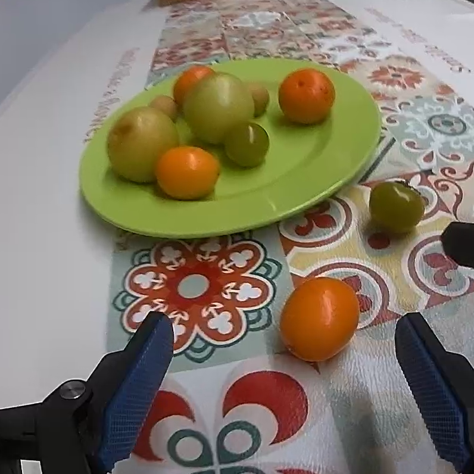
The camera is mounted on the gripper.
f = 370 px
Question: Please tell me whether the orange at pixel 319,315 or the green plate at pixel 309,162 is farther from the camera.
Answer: Looks like the green plate.

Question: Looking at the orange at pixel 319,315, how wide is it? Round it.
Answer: roughly 0.03 m

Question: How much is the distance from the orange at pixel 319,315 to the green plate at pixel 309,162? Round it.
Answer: Roughly 0.11 m in a straight line.

